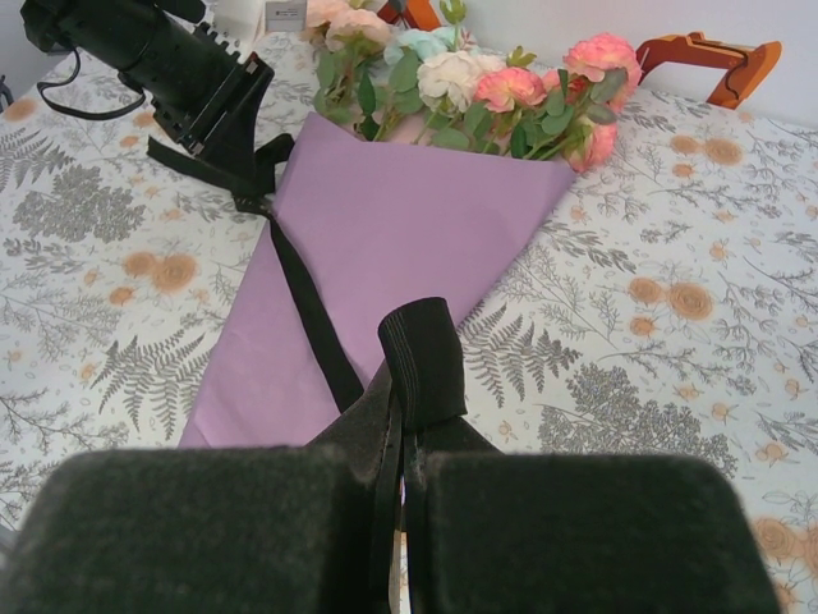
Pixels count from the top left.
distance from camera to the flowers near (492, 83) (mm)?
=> 531
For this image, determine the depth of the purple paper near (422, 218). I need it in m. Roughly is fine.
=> 0.49
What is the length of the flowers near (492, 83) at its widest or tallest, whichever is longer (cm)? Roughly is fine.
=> 7
